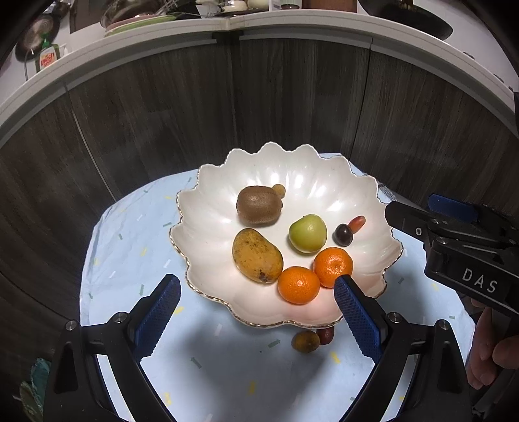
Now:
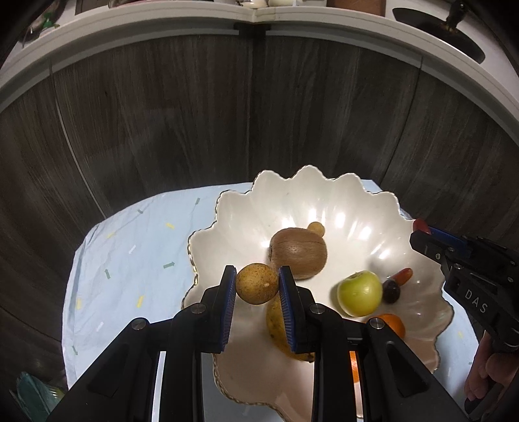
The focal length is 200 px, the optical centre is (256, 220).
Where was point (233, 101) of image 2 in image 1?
[217, 98]
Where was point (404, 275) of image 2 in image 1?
[357, 221]
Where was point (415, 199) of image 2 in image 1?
[385, 166]
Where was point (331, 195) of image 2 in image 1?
[291, 163]
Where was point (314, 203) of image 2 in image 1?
[277, 171]
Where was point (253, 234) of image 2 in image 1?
[227, 195]
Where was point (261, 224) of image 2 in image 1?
[234, 188]
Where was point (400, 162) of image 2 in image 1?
[365, 133]
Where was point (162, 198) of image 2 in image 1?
[162, 180]
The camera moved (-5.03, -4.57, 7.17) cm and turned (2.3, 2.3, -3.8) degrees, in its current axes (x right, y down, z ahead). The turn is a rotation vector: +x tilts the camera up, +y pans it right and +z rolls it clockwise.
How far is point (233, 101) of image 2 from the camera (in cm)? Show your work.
In image 1: (217, 98)
Lens distortion: too large to triangulate
Depth ≈ 43.0 cm
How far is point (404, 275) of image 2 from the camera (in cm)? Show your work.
In image 1: (357, 221)
Lens distortion: too large to triangulate
Depth ≈ 18.6 cm
